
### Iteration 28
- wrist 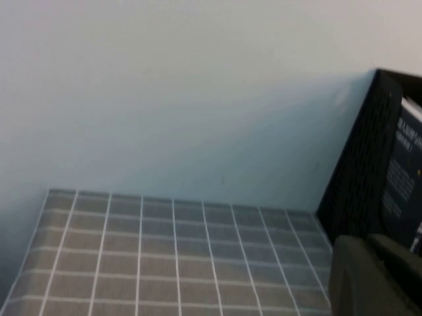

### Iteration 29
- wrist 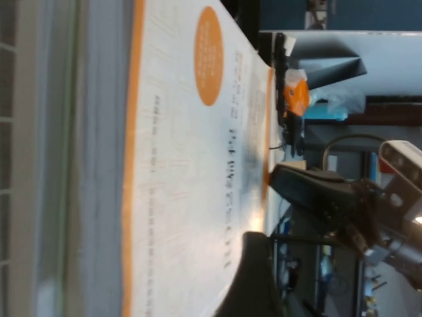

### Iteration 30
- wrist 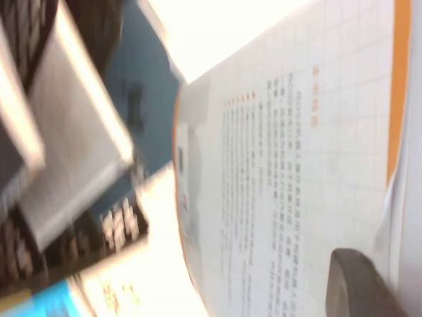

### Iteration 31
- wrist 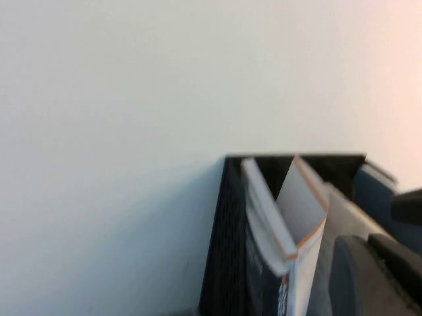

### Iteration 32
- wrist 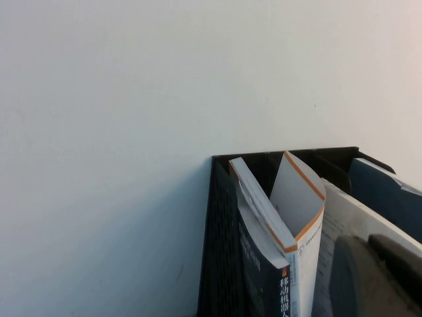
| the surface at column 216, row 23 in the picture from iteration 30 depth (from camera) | 695 millimetres |
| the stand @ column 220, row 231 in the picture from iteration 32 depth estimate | 548 millimetres |
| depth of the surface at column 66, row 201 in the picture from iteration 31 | 521 millimetres |
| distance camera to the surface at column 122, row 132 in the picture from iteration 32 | 490 millimetres |
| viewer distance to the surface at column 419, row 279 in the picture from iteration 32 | 89 millimetres |
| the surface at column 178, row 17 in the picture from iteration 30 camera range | 629 millimetres |
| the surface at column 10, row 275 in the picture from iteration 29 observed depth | 231 millimetres |
